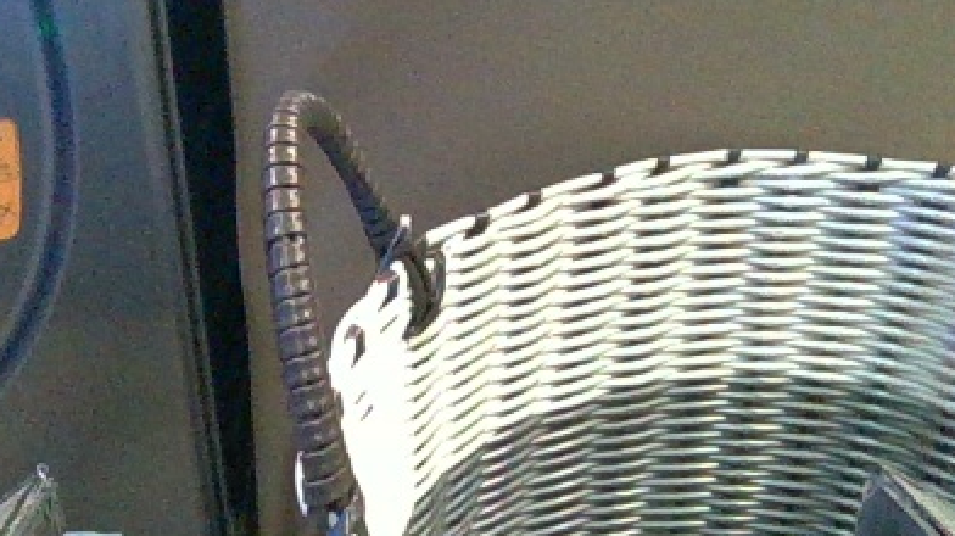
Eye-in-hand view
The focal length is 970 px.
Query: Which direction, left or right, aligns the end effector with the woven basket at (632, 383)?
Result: right
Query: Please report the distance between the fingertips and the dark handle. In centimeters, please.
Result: 16.3 centimeters
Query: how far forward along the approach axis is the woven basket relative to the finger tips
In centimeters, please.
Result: 29.3 centimeters
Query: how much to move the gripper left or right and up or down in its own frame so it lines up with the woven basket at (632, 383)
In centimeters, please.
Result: right by 11.9 centimeters, down by 19.9 centimeters
